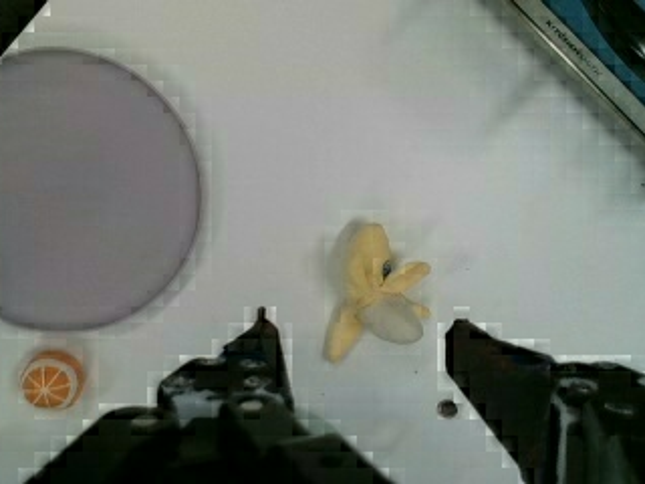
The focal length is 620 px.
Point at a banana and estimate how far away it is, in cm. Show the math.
Position in the image: (367, 285)
Opposite edges: (336, 290), (416, 300)
Size in pixels = sqrt((416 - 336)^2 + (300 - 290)^2) = 81 px
True size: about 7.3 cm
Depth = focal length * true size / size in pixels = 620 * 7.3 / 81 = 55.9 cm
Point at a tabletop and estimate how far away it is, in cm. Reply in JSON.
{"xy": [434, 130], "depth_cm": 57.2}
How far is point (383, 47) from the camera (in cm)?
56.9
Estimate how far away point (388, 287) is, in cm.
54.7
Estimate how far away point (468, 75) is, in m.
0.576
